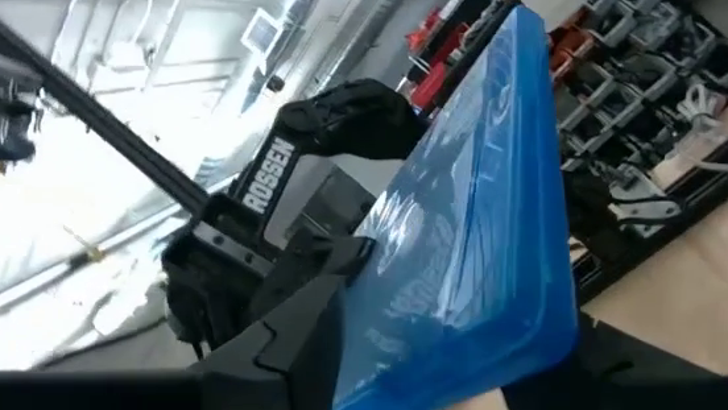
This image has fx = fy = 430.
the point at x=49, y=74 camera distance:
0.68 m
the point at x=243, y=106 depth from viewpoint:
4.83 m
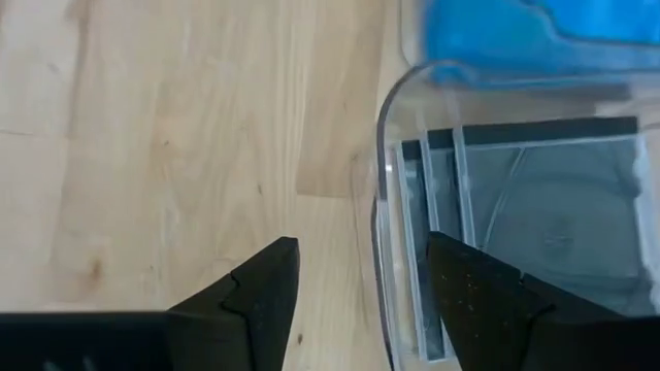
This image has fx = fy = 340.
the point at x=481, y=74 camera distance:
0.23 m
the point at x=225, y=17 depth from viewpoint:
0.22 m
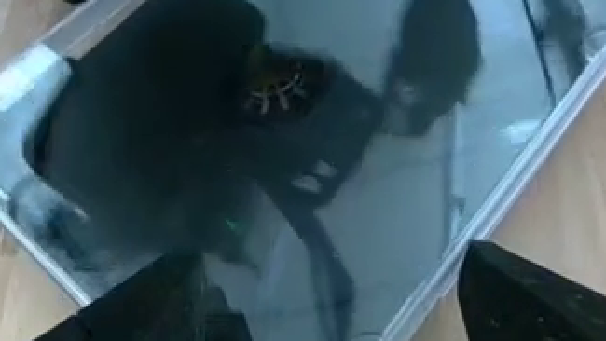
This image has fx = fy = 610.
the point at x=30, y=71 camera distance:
0.17 m
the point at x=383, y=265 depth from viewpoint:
0.13 m
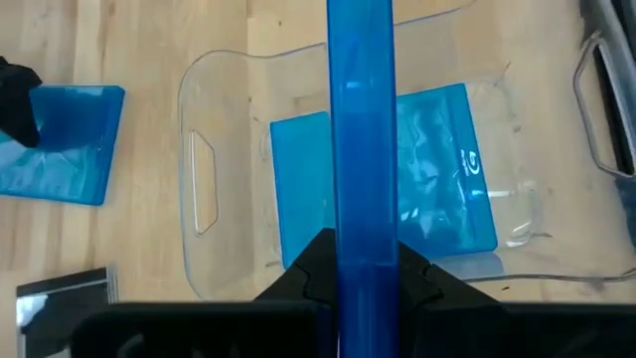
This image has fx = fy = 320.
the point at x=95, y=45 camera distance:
0.39 m
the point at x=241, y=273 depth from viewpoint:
0.30 m
